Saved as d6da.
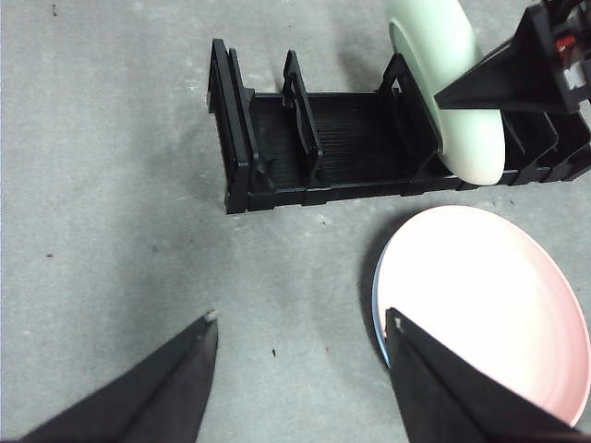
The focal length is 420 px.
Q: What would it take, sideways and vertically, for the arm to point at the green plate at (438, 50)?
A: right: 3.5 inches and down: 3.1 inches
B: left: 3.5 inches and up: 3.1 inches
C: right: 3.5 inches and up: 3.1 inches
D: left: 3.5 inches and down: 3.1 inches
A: C: right: 3.5 inches and up: 3.1 inches
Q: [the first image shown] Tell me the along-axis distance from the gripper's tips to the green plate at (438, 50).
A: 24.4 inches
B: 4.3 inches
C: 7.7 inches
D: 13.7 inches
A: C: 7.7 inches
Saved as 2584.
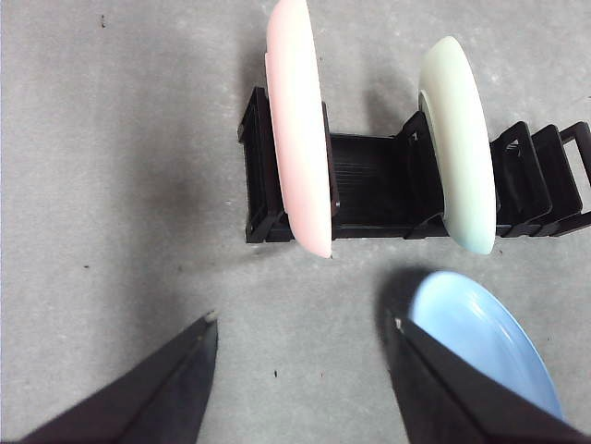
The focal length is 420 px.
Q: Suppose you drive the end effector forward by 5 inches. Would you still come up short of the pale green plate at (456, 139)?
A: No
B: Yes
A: B: Yes
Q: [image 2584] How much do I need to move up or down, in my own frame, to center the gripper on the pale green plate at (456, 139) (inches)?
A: up: 0.8 inches
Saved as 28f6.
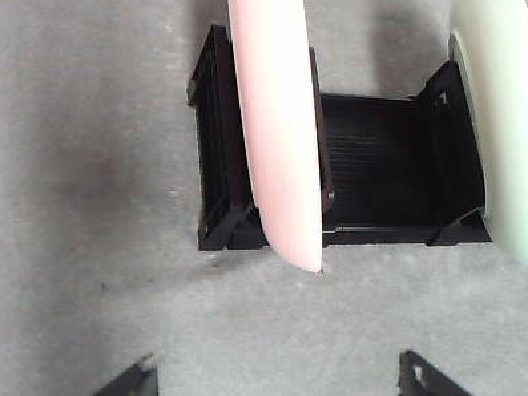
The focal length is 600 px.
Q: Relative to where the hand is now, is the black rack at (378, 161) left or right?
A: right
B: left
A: A: right
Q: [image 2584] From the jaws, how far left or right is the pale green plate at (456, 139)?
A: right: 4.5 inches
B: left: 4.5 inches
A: A: right: 4.5 inches
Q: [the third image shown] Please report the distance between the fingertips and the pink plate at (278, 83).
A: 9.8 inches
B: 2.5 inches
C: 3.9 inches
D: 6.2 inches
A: D: 6.2 inches
